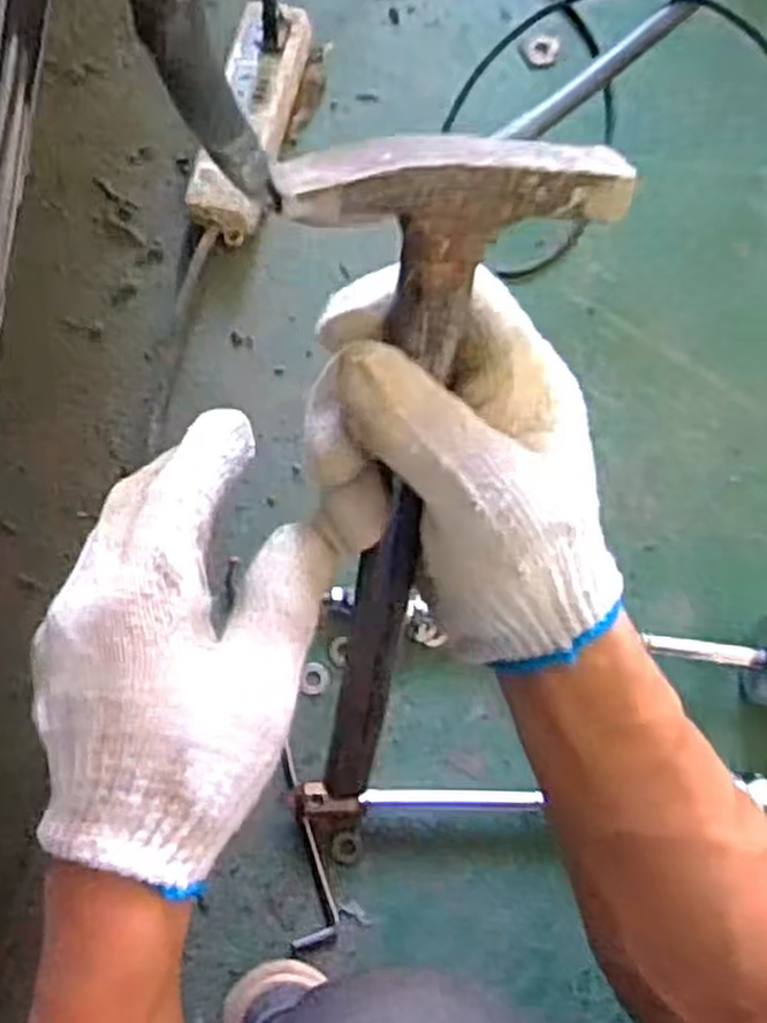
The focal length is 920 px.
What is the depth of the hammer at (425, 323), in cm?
34.1
